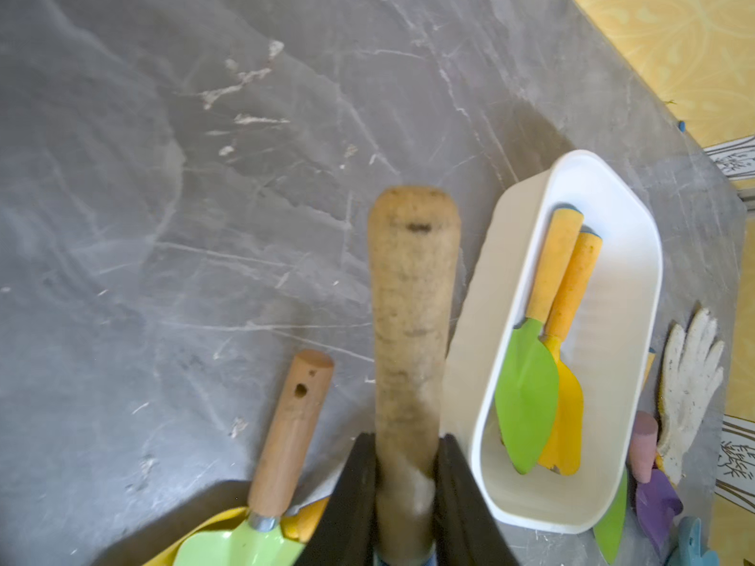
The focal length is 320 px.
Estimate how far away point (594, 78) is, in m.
0.35
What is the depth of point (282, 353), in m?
0.20
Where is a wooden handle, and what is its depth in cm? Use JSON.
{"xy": [307, 384], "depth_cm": 16.6}
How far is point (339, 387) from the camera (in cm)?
21.4
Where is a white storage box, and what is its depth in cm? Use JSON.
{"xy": [542, 499], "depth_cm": 22.9}
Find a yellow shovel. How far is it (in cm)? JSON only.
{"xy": [561, 455], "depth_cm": 25.6}
